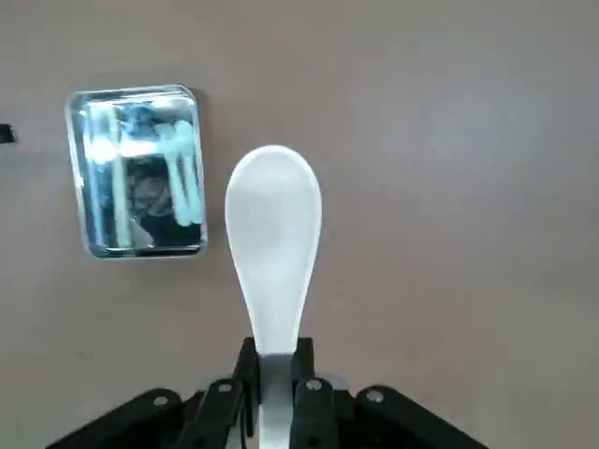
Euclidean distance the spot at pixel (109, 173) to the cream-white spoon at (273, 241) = 536 mm
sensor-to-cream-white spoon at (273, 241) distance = 136 mm
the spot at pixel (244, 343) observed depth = 139 mm
